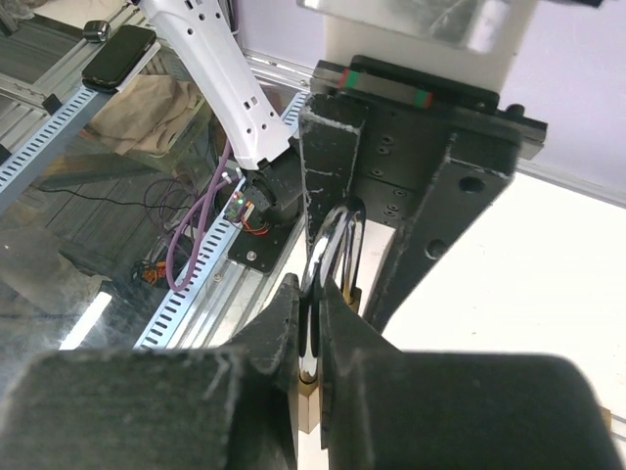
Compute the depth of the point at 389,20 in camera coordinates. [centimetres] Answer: 7.6 centimetres.
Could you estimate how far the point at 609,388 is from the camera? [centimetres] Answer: 47.4 centimetres.
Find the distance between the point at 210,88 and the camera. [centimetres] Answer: 39.6 centimetres.
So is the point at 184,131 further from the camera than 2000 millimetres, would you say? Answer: No.
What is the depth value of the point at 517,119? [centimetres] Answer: 12.2 centimetres.
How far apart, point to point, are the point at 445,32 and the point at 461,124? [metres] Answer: 0.048 metres.
